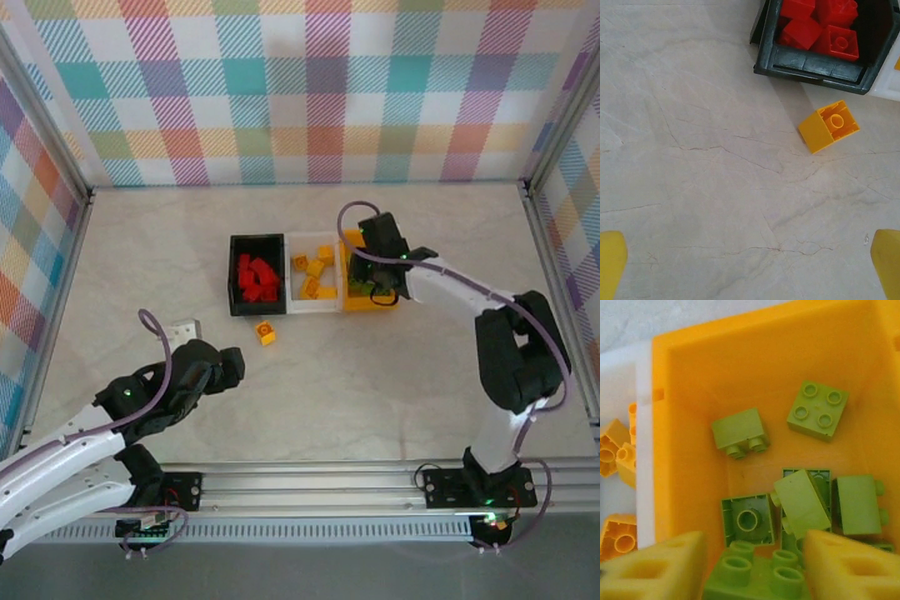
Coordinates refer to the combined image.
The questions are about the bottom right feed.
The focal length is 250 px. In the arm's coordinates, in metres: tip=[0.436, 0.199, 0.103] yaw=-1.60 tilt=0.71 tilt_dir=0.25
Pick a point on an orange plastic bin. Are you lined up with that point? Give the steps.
Orange plastic bin: pixel (760, 337)
Going straight down, the gripper lands at: (755, 542)
Error right in the picture ~ 0.002 m
Error up in the picture ~ 0.096 m
Picture right, in the arm's axes = (cos(yaw), sin(yaw)) = (cos(-1.60), sin(-1.60)) = (-0.029, -1.000)
Picture up, in the arm's axes = (-sin(yaw), cos(yaw)) = (1.000, -0.029)
Move = error right * picture right + error up * picture up = 0.002 * (-0.029, -1.000) + 0.096 * (1.000, -0.029) = (0.096, -0.005) m
Goal = tip + move = (0.436, 0.199) + (0.096, -0.005) = (0.532, 0.194) m
Distance to move = sqrt(0.096**2 + (-0.005)**2) = 0.096 m
Lined up (within 0.02 m)? 0.096 >= 0.02, so no
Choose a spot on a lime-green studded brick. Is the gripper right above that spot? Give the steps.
Lime-green studded brick: pixel (753, 578)
Going straight down, the gripper lands at: (755, 542)
Error right in the picture ~ 0.001 m
Error up in the picture ~ -0.010 m
Picture right, in the arm's axes = (cos(yaw), sin(yaw)) = (cos(-1.60), sin(-1.60)) = (-0.029, -1.000)
Picture up, in the arm's axes = (-sin(yaw), cos(yaw)) = (1.000, -0.029)
Move = error right * picture right + error up * picture up = 0.001 * (-0.029, -1.000) + (-0.010) * (1.000, -0.029) = (-0.010, -0.001) m
Goal = tip + move = (0.436, 0.199) + (-0.010, -0.001) = (0.426, 0.198) m
Distance to move = sqrt((-0.010)**2 + (-0.001)**2) = 0.010 m
Lined up (within 0.02 m)? 0.010 < 0.02, so yes
